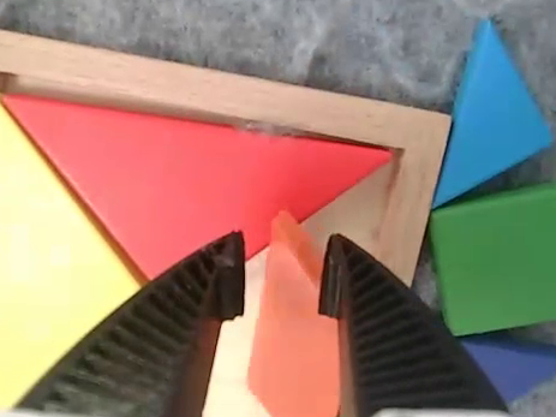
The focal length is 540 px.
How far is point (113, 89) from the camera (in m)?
0.14
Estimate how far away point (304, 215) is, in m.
0.14
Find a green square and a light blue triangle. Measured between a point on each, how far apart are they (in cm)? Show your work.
Green square: pixel (507, 255), depth ≈ 14.3 cm
Light blue triangle: pixel (489, 117), depth ≈ 13.7 cm
Gap across the image ≈ 3.6 cm
Depth gap = 14.3 - 13.7 = 0.6 cm
Total distance = √(gap across the image² + depth gap²) = √(3.6² + 0.6²) = 3.6 cm
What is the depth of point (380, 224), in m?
0.14
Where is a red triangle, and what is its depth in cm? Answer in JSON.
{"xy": [183, 171], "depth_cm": 13.7}
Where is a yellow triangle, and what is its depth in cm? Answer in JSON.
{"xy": [21, 273], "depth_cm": 14.2}
